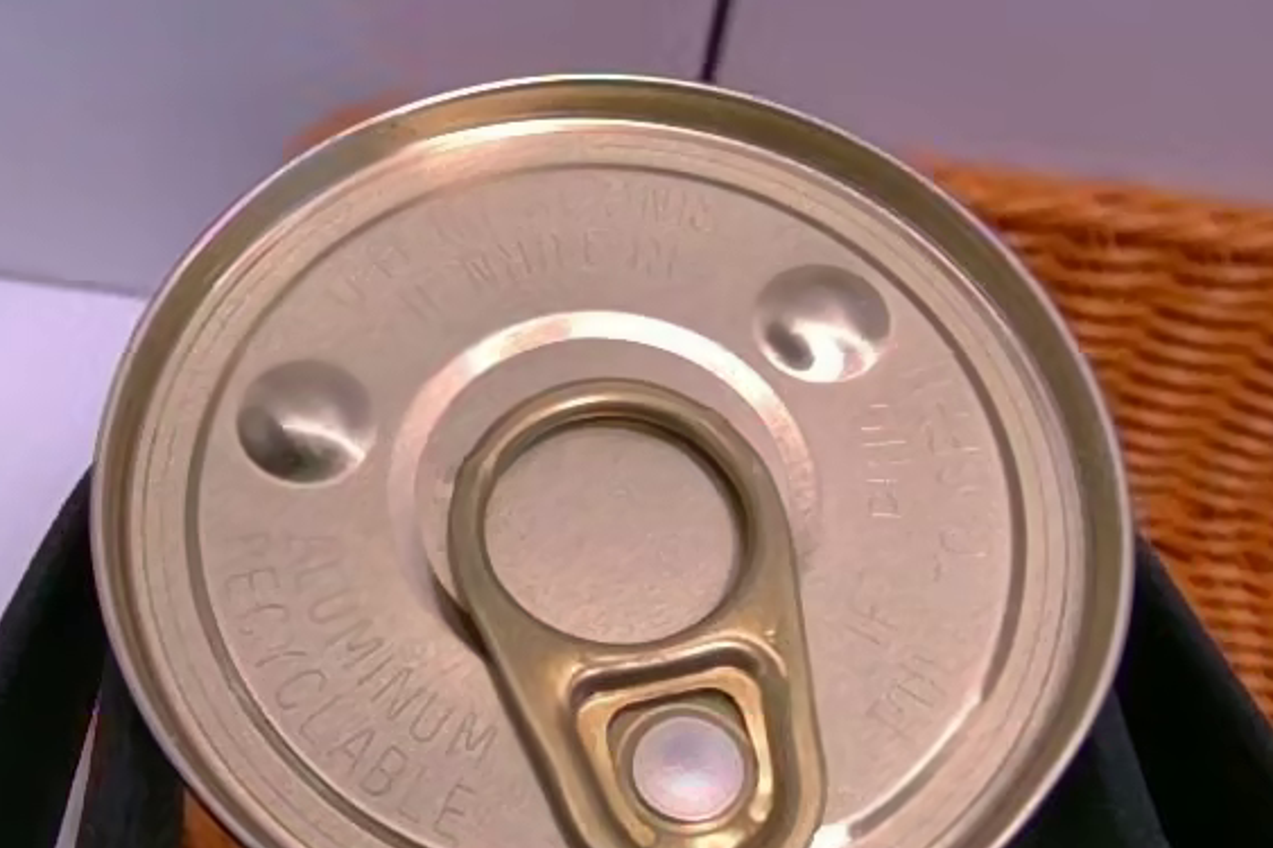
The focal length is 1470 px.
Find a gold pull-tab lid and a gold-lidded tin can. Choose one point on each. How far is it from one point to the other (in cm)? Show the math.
Gold pull-tab lid: at (663, 727), depth ~ 8.9 cm
Gold-lidded tin can: at (613, 512), depth ~ 9.6 cm
Gap across the image ~ 1.3 cm
Depth gap = 9.6 - 8.9 = 0.7 cm
Distance = sqrt(gap across the image**2 + depth gap**2) = sqrt(1.3**2 + 0.7**2) = 1.5 cm
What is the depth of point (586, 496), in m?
0.096
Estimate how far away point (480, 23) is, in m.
0.312
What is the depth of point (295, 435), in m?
0.099
